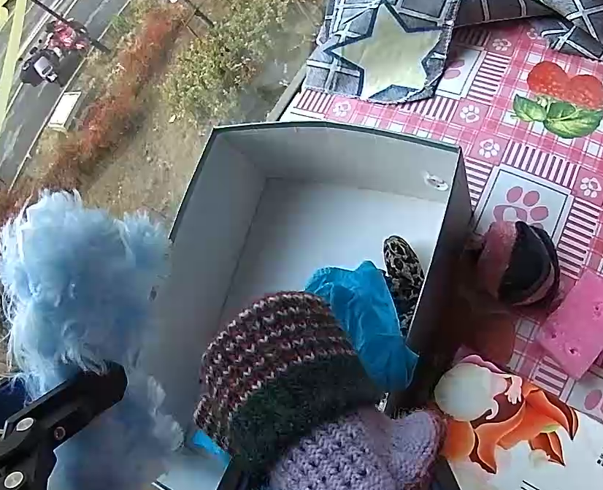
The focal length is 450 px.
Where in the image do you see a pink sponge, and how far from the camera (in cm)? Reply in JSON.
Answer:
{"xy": [583, 323], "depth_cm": 25.8}

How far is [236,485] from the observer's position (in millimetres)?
89

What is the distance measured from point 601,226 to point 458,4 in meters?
0.24

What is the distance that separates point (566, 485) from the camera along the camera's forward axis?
0.637 ft

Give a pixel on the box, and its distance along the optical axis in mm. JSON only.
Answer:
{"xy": [218, 232], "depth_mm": 374}

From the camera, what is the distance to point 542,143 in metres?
0.33

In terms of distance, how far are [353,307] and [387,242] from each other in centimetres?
10.8

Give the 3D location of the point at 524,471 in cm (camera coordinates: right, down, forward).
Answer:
(12.9, 12.5, 20.8)

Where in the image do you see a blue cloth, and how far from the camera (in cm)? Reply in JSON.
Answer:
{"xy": [364, 320], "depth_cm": 22.0}

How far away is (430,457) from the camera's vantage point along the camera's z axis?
0.10m

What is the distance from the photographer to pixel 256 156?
1.256ft

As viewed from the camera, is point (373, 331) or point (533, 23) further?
point (533, 23)

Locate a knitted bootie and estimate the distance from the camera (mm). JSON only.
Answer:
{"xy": [317, 415], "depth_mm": 99}

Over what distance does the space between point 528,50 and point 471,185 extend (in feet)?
0.54

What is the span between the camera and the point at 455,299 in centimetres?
32.0

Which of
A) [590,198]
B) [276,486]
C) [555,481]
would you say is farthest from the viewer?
[590,198]

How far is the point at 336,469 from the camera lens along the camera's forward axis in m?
0.09

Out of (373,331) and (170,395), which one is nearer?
(373,331)

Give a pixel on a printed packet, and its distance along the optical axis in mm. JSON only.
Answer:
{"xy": [547, 473], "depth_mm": 202}

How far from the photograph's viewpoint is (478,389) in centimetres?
23.9

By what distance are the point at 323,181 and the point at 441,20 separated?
195mm

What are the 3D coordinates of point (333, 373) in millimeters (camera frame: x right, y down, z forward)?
(8, 31, 106)
